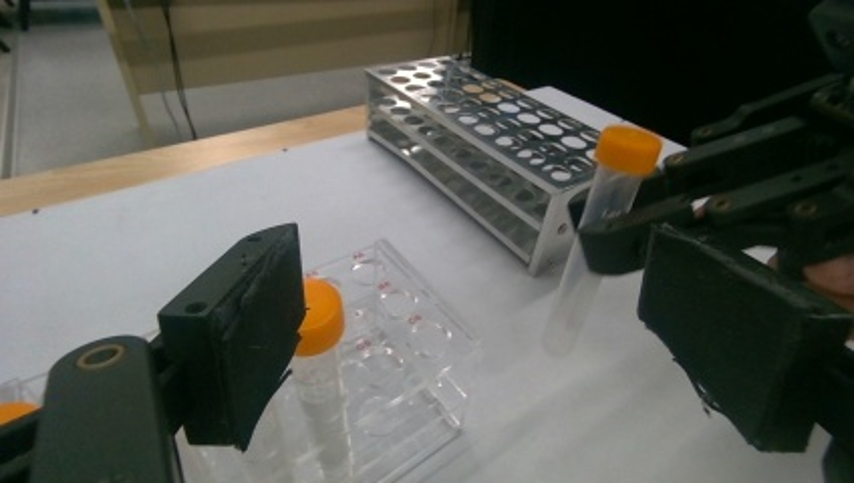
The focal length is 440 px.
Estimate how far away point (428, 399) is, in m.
0.177
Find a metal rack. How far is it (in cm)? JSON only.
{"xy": [474, 129], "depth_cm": 32.7}
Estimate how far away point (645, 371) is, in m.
0.257
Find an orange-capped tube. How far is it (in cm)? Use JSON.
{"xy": [317, 333], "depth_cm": 11.7}
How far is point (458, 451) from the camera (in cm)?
21.3
